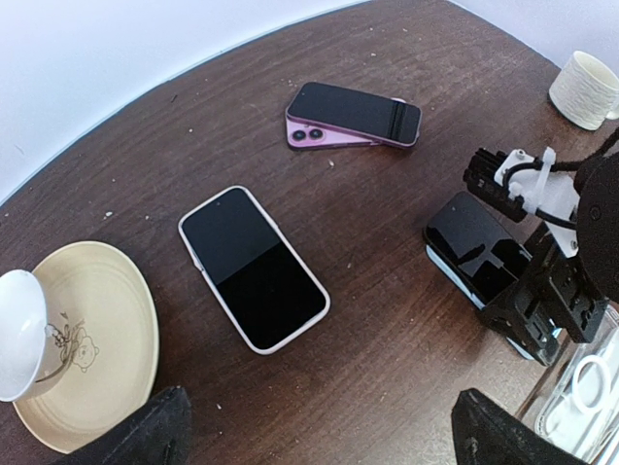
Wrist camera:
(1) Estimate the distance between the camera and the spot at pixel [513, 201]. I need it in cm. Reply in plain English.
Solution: Looks like 17.9 centimetres.
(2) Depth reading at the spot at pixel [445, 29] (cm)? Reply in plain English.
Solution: Its depth is about 47.6 centimetres.
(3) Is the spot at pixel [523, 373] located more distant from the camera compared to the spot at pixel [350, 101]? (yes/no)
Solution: No
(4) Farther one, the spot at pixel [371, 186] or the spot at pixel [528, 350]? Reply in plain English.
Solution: That would be the spot at pixel [371, 186].
